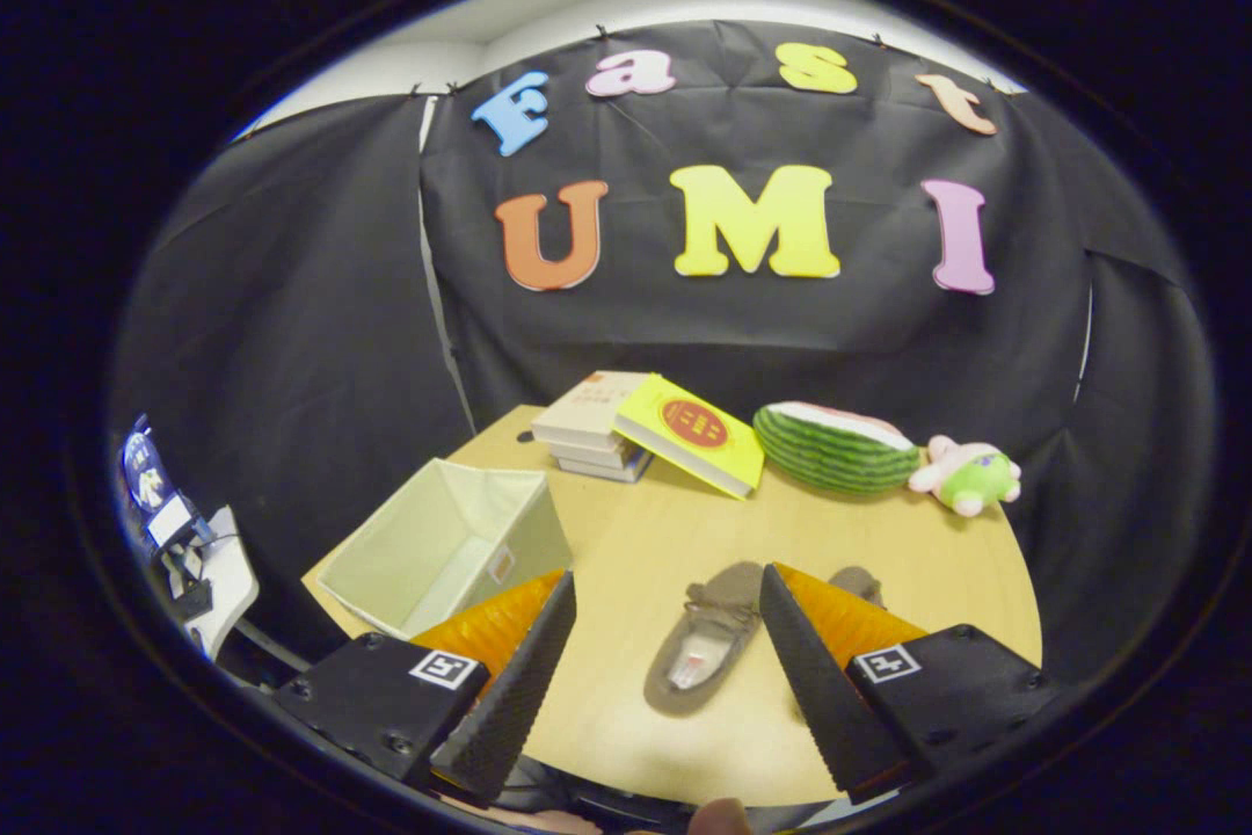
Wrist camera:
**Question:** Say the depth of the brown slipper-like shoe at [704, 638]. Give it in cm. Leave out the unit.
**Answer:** 33.9

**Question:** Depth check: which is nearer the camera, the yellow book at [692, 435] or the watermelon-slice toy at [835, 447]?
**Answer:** watermelon-slice toy

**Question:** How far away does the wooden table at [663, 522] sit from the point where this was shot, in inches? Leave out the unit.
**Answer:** 22.6

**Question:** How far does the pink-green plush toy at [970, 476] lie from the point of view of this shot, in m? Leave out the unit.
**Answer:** 0.420

